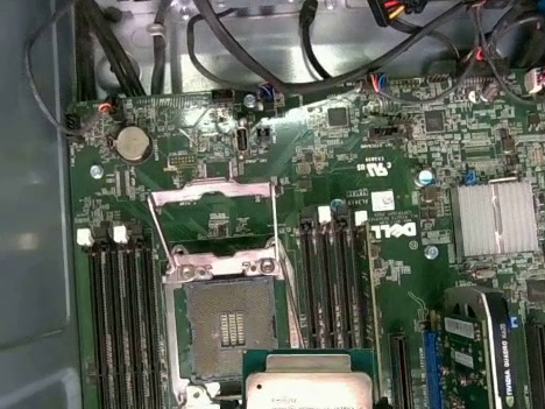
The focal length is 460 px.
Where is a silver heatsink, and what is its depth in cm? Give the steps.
Location: (495, 217)
Edge pixels: (492, 180), (499, 255)
Span in pixels = √((499 - 492)² + (255 - 180)²) = 75 px
Physical span ≈ 4.3 cm
Distance = focal length · physical span / span in pixels = 460 · 4.3 / 75 = 26.4 cm
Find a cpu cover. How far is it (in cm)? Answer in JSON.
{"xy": [211, 210], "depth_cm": 27.4}
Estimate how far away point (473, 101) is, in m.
0.278
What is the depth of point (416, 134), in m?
0.277
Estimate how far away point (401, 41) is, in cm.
29.1
